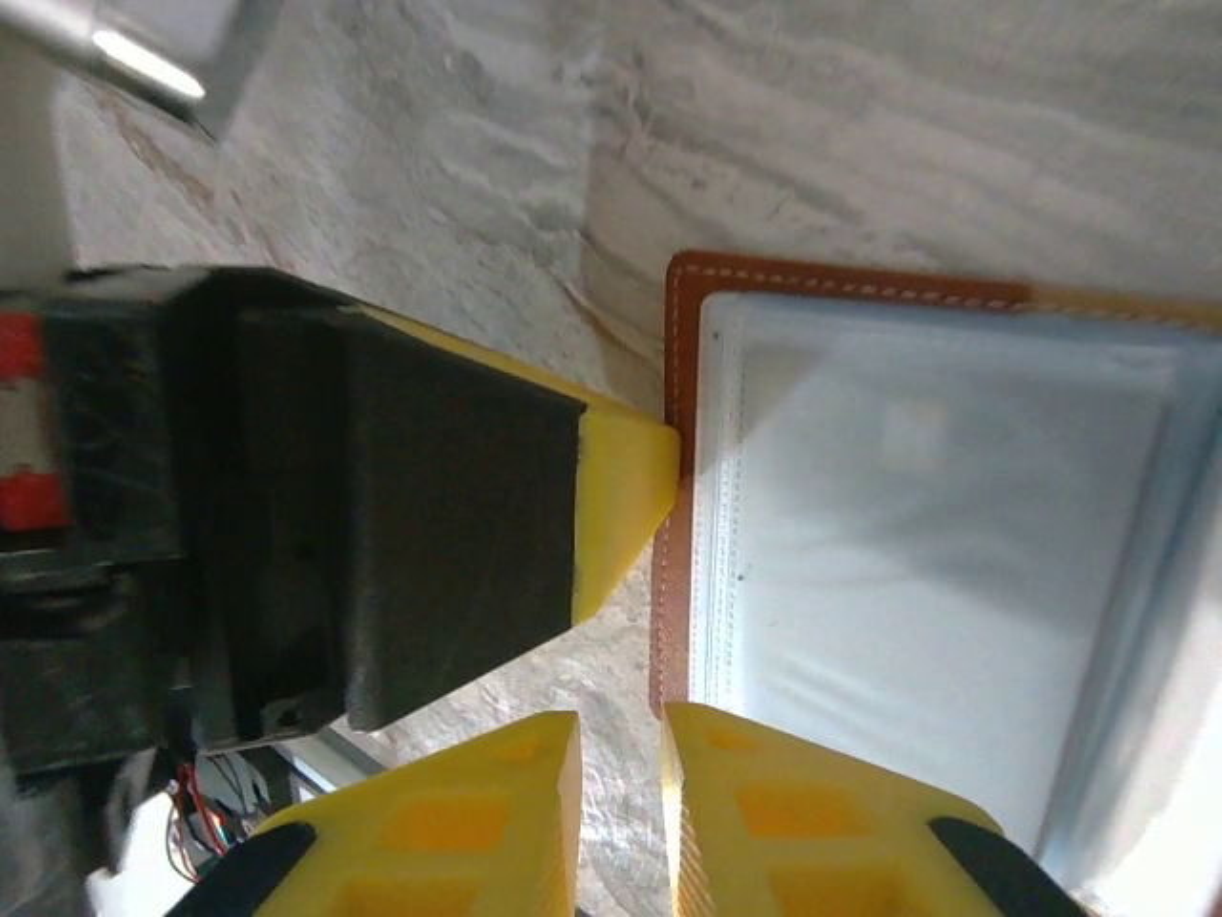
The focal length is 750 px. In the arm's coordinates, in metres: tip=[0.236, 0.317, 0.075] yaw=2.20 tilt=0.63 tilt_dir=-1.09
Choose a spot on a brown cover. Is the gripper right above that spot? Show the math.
Brown cover: at (697, 276)
Where the gripper would land: (796, 565)
Gap right in the picture ≈ -0.023 m
Gap up in the picture ≈ 0.050 m
Picture right, in the arm's axes = (cos(yaw), sin(yaw)) = (cos(2.20), sin(2.20)) = (-0.589, 0.808)
Picture up, in the arm's axes = (-sin(yaw), cos(yaw)) = (-0.808, -0.589)
Move = gap right * picture right + gap up * picture up = -0.023 * (-0.589, 0.808) + 0.050 * (-0.808, -0.589) = (-0.027, -0.048) m
Target = tip + move = (0.236, 0.317) + (-0.027, -0.048) = (0.209, 0.269) m
Length of the move = sqrt((-0.027)^2 + (-0.048)^2) = 0.055 m
Lined up (within 0.02 m)? 0.055 >= 0.02, so no
